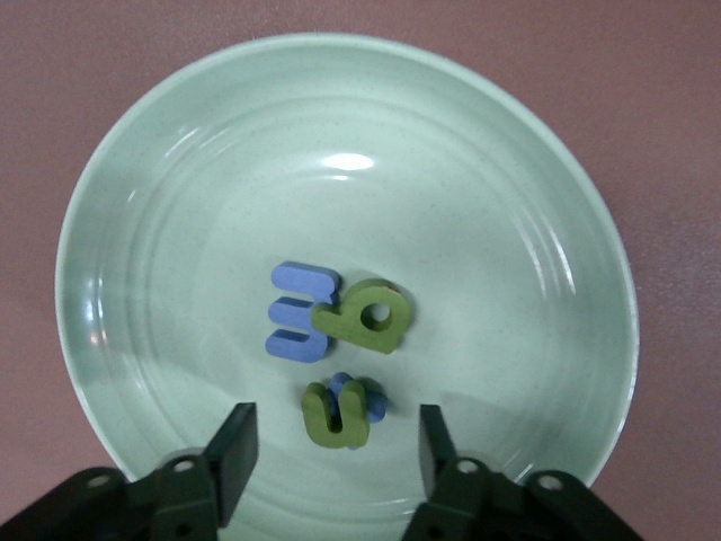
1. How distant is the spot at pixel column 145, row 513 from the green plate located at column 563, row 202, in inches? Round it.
about 5 inches
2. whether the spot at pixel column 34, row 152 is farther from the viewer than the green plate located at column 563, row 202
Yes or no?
yes
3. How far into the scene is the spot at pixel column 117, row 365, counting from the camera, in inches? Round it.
about 7 inches
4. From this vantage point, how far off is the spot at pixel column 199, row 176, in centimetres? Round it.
about 16 centimetres
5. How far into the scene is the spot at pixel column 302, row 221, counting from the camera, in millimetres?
about 161 millimetres
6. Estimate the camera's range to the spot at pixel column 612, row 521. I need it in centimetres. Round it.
about 9 centimetres
